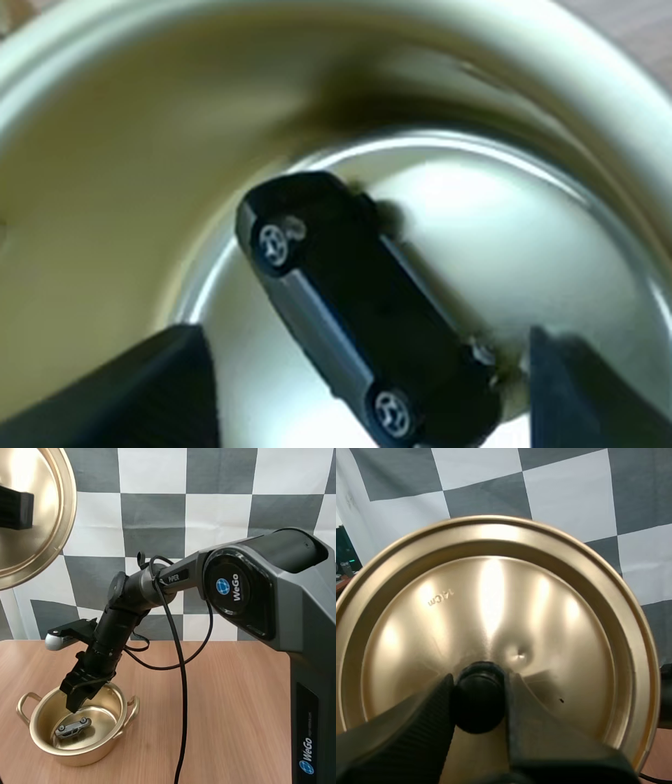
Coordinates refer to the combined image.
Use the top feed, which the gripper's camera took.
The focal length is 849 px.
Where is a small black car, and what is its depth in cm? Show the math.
Pixel: (363, 318)
Edge pixels: (310, 361), (419, 275)
Apparent size = sqrt((419 - 310)**2 + (361 - 275)**2) = 139 px
Actual size ~ 2.7 cm
Depth = focal length * actual size / apparent size = 849 * 2.7 / 139 = 16.5 cm
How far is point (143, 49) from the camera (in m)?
0.136
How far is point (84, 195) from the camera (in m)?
0.155
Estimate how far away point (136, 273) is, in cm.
17.5
